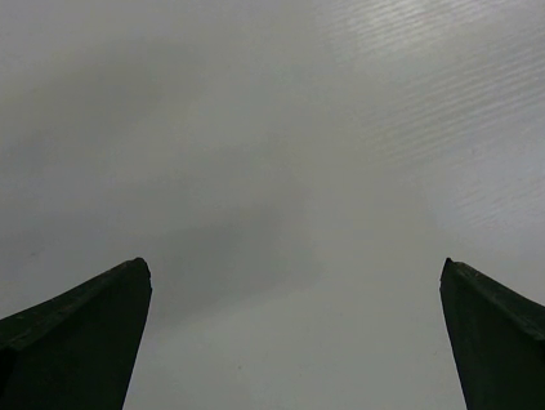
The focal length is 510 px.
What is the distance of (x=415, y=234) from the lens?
11.80 inches

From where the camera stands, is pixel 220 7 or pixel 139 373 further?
pixel 139 373

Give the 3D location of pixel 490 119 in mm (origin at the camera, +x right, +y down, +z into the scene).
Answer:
(124, -49, 278)

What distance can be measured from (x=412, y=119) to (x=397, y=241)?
0.074 metres

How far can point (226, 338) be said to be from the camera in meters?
0.322

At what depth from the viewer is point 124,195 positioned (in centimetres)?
29.5

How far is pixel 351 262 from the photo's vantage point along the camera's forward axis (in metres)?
0.306

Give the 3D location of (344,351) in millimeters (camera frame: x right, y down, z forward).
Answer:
(47, 95, 324)

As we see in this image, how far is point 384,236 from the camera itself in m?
0.301

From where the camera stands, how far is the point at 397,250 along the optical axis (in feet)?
0.995

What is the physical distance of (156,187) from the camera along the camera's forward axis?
29.3cm

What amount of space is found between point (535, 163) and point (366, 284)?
0.408ft

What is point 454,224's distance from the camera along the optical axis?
0.298 metres

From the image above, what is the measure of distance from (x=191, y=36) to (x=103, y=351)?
0.627 feet

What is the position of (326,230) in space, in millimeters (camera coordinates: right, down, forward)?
(33, 15, 300)

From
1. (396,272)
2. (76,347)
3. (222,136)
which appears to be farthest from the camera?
(396,272)

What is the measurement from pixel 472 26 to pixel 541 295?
0.176 m

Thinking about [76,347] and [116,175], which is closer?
[76,347]

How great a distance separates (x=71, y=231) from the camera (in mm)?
302

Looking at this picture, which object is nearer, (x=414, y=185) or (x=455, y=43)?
(x=455, y=43)

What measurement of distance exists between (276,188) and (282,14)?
0.310ft

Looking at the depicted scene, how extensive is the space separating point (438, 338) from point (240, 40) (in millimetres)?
221

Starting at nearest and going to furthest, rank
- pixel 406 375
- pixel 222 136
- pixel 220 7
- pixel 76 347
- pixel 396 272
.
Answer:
pixel 76 347
pixel 220 7
pixel 222 136
pixel 396 272
pixel 406 375
